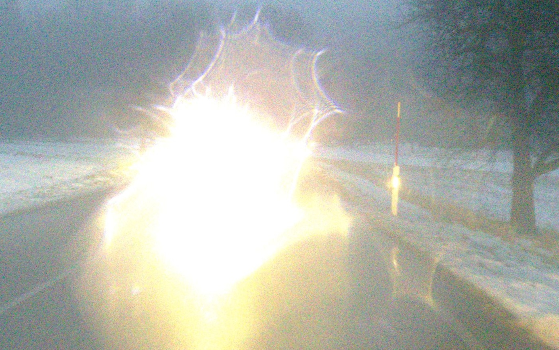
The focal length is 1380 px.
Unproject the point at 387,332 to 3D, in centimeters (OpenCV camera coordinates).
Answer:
(87, 126, 1113)

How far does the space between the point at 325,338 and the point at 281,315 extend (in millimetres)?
1176

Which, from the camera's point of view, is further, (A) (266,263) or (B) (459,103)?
(B) (459,103)

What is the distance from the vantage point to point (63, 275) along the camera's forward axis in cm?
1566

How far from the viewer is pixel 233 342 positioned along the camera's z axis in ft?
34.7

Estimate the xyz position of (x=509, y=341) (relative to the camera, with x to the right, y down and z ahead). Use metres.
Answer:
(1.79, 1.28, 10.74)

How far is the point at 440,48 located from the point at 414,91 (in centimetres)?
557

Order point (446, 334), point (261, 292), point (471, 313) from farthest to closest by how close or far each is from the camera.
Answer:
point (261, 292) > point (471, 313) > point (446, 334)

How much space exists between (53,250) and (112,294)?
519 cm

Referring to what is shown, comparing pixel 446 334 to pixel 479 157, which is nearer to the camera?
pixel 446 334

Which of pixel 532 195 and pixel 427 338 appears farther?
pixel 532 195

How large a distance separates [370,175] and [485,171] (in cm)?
647

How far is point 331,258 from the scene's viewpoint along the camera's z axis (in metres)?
17.8

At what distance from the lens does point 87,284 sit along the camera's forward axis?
15.2 metres

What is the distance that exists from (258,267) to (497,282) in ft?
9.96

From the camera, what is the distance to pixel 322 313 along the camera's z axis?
40.4 ft

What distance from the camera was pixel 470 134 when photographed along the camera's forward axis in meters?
28.9

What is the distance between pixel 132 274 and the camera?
52.9 feet

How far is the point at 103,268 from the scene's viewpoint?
54.5 feet

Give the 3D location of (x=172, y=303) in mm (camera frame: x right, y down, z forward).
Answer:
(-990, 1182, 12827)

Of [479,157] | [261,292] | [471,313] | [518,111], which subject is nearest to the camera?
[471,313]

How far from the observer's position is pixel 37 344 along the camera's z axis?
34.3ft

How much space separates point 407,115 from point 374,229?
190 inches
